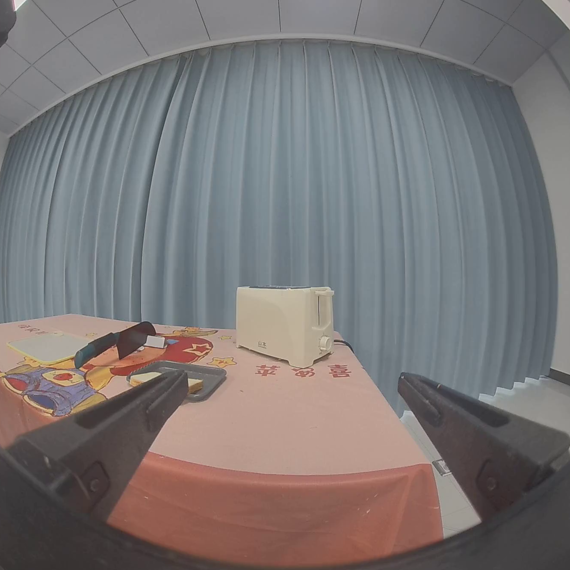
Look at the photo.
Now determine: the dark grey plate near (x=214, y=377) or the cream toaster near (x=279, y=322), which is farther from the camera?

The cream toaster

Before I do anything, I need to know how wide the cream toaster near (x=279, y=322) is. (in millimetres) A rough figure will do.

157 mm

